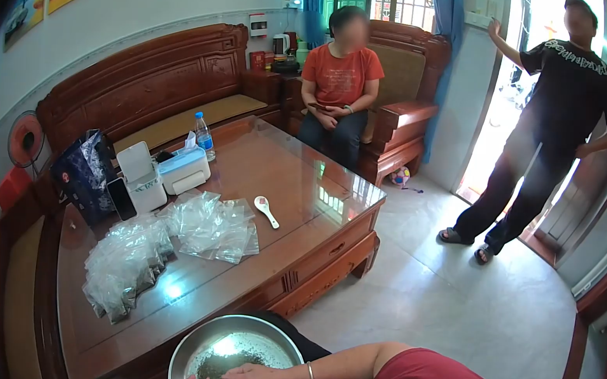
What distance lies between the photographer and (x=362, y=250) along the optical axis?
2.994 feet

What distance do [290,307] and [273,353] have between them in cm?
28.9

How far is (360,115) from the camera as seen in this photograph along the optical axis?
1.456 metres

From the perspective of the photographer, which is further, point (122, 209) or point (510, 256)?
point (510, 256)

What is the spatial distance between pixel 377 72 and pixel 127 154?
138.1cm

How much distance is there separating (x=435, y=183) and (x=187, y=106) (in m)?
2.276

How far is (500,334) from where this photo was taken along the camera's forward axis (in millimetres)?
764

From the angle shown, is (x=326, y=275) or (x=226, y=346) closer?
(x=226, y=346)

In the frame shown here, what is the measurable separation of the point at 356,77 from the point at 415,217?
0.989 metres

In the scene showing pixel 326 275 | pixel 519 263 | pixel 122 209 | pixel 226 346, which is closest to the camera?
pixel 226 346

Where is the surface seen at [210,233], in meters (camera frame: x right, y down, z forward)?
(-0.277, 0.126, 0.660)

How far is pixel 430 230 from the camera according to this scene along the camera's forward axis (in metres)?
1.391

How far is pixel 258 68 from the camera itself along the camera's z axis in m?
2.301

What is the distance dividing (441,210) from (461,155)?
0.452 meters

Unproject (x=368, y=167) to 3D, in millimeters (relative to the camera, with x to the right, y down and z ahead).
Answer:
(381, -130, 1372)

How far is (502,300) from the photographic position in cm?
91.6

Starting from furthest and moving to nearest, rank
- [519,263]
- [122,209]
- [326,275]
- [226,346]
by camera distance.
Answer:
[519,263] → [122,209] → [326,275] → [226,346]

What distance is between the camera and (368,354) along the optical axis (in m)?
0.327

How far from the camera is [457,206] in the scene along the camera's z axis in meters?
1.543

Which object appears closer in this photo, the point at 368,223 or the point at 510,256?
the point at 368,223

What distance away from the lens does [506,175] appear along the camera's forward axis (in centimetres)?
96.5

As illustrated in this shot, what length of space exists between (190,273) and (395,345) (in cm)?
54.1

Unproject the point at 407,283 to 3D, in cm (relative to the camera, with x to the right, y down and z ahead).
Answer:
(54.6, 49.4, 110.1)
